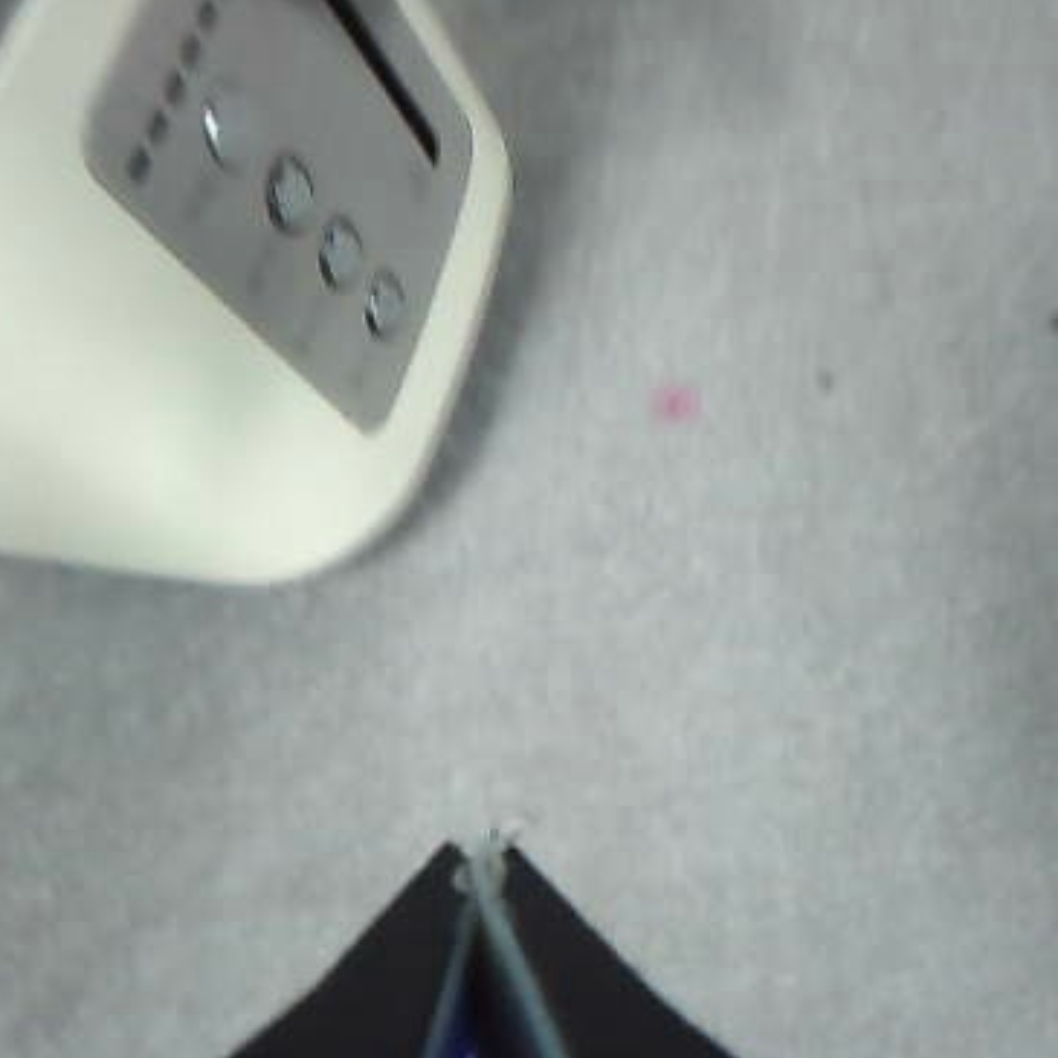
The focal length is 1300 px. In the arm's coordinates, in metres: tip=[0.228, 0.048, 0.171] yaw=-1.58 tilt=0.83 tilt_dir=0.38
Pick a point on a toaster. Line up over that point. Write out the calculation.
Toaster: at (36, 242)
Spot straight below the gripper: (783, 1011)
Gap right in the image ≈ -0.083 m
Gap up in the image ≈ 0.106 m
Image right, in the arm's axes = (cos(yaw), sin(yaw)) = (cos(-1.58), sin(-1.58)) = (-0.009, -1.000)
Image up, in the arm's axes = (-sin(yaw), cos(yaw)) = (1.000, -0.009)
Move = gap right × image right + gap up × image up = -0.083 × (-0.009, -1.000) + 0.106 × (1.000, -0.009) = (0.107, 0.082) m
Goal = tip + move = (0.228, 0.048) + (0.107, 0.082) = (0.335, 0.130) m
Length of the move = √(0.107² + 0.082²) = 0.135 m
Lined up to begin with (within 0.02 m)? 0.135 ≥ 0.02, so no
